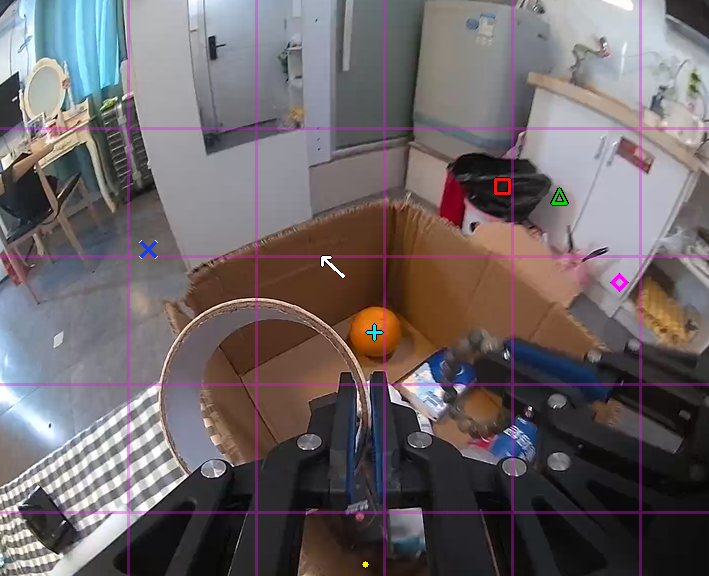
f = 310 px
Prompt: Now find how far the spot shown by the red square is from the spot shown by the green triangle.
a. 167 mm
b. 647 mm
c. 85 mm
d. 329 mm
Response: d

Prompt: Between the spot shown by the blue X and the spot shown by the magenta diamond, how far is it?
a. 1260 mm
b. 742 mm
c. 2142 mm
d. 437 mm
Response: c

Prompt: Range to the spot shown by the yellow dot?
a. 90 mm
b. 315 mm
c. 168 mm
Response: c

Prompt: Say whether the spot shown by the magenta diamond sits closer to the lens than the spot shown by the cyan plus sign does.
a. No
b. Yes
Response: a

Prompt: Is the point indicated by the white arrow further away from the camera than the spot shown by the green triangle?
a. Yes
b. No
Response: b

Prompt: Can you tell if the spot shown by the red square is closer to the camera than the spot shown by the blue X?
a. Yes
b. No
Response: a

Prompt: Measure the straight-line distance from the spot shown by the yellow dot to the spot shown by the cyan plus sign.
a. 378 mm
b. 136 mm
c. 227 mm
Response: c

